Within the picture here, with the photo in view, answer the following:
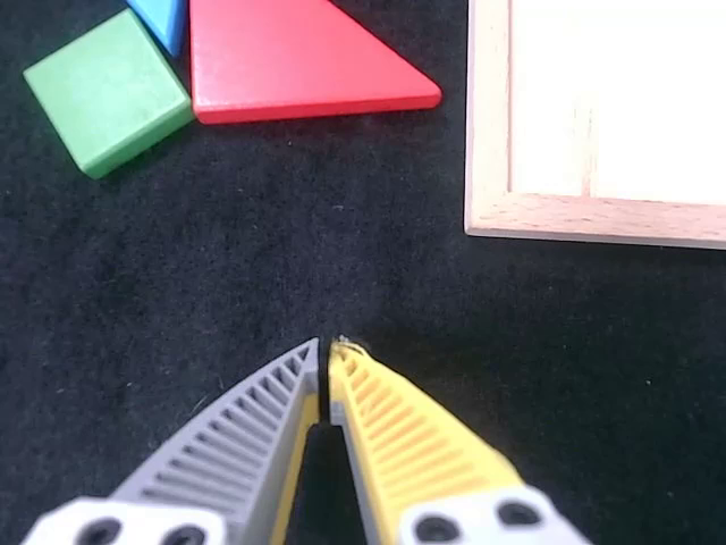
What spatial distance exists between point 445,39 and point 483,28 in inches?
0.45

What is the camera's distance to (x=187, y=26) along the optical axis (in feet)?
0.490

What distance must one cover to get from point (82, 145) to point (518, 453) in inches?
5.58

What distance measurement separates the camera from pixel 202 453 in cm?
8.8

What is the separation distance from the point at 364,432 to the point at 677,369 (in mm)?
93

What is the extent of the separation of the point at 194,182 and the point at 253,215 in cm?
1.9

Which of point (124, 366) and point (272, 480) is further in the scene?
point (124, 366)

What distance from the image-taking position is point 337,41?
0.141 m

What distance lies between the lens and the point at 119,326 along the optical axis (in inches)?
5.60

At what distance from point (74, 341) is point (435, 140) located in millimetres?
114

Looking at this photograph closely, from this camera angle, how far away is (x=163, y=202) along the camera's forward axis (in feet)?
0.478

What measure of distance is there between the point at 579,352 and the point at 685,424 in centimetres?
3.2

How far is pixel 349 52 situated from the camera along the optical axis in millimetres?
141

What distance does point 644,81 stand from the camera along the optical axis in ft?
0.473

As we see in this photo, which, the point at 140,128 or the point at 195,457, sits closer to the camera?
the point at 195,457

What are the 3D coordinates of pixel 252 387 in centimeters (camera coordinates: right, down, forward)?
(-2.0, 2.5, 10.6)

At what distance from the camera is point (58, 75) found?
0.142m

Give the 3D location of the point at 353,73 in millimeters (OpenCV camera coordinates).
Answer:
(1, -52, 140)

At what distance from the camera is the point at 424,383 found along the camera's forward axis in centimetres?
13.8

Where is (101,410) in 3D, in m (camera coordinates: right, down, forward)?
(-0.067, 0.039, 0.140)

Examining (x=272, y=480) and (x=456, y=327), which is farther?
(x=456, y=327)
